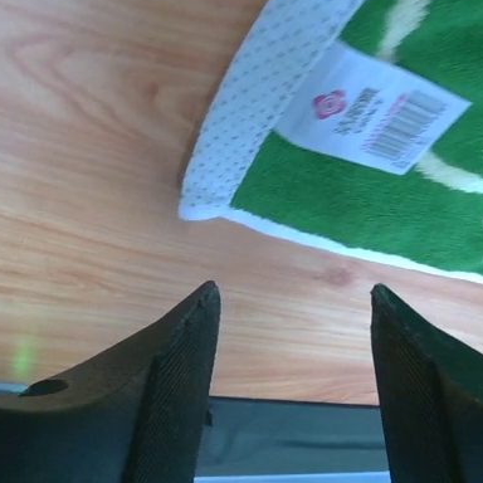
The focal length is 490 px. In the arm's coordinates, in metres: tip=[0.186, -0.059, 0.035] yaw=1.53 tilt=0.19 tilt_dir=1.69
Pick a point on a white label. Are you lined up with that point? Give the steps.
White label: at (371, 110)
Going straight down, the gripper lands at: (280, 228)
Offset right in the picture ~ 0.026 m
Offset up in the picture ~ 0.046 m
Picture right, in the arm's axes = (cos(yaw), sin(yaw)) = (cos(1.53), sin(1.53)) = (0.041, 0.999)
Picture up, in the arm's axes = (-sin(yaw), cos(yaw)) = (-0.999, 0.041)
Move = offset right * picture right + offset up * picture up = 0.026 * (0.041, 0.999) + 0.046 * (-0.999, 0.041) = (-0.045, 0.028) m
New position = tip + move = (0.186, -0.059) + (-0.045, 0.028) = (0.141, -0.031) m
Length of the move = sqrt((-0.045)**2 + 0.028**2) = 0.053 m
Lined up (within 0.02 m)? 0.053 >= 0.02, so no
